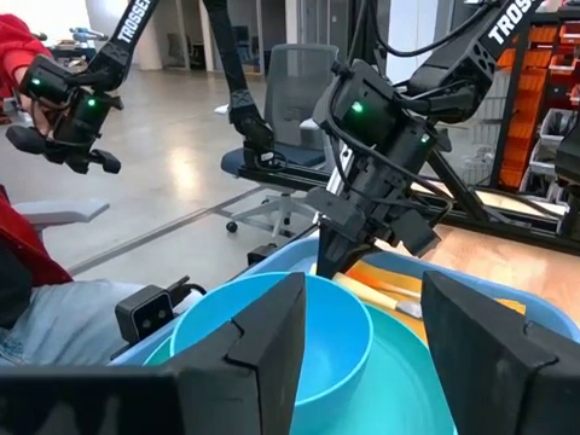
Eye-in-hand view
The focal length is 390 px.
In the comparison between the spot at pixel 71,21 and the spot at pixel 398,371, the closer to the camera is the spot at pixel 398,371.
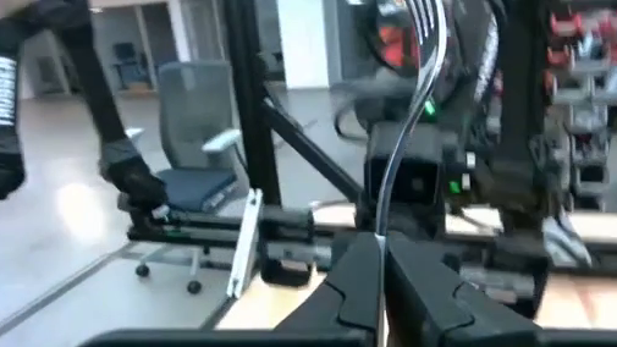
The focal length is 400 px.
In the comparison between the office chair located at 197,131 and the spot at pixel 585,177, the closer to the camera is the spot at pixel 585,177.
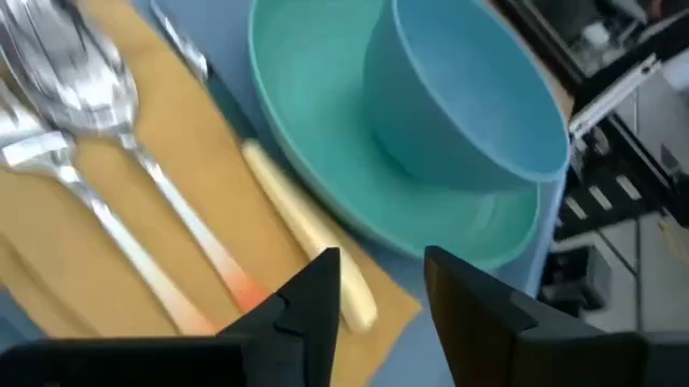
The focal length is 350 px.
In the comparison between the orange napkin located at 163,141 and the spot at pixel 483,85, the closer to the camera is the orange napkin located at 163,141.
